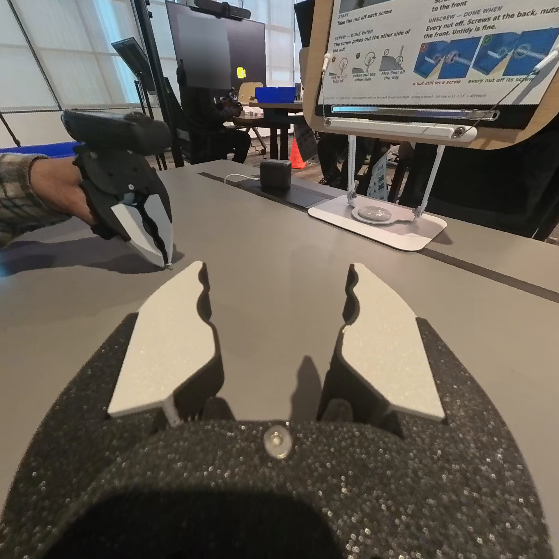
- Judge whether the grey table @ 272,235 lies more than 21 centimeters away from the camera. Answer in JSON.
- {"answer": true}
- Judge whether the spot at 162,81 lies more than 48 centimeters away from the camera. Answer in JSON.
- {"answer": true}
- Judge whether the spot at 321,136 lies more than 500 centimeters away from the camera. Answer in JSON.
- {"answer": false}
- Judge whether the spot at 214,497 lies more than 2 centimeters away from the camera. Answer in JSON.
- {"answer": true}
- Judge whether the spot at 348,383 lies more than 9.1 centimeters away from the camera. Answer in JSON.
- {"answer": false}
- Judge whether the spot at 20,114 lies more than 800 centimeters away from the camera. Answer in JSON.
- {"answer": false}
